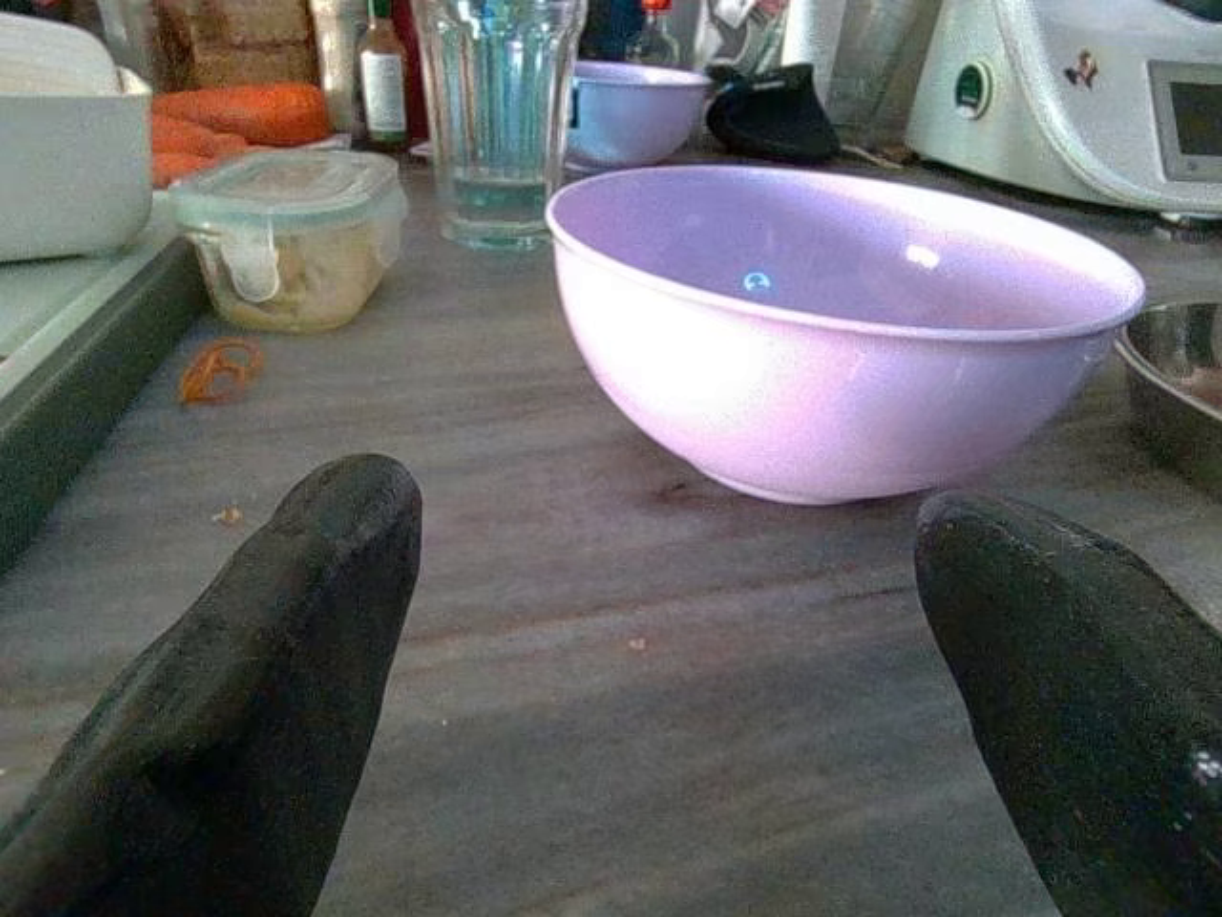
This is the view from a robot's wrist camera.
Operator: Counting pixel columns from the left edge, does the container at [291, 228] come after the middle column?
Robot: No
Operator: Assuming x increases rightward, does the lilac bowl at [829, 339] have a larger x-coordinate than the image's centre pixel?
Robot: Yes
